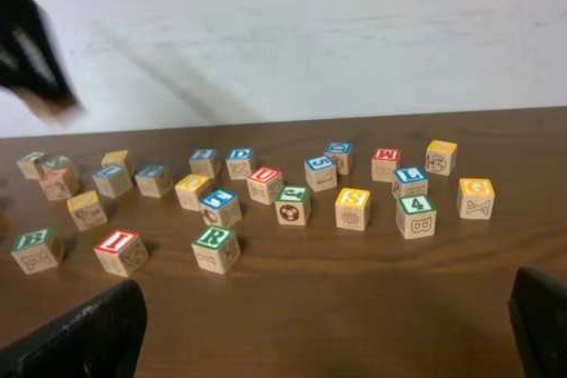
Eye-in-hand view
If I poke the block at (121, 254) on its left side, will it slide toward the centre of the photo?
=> yes
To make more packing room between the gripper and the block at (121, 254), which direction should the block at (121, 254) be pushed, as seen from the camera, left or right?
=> left
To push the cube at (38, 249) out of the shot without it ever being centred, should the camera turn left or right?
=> right
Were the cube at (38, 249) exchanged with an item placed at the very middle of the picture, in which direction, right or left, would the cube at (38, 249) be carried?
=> right
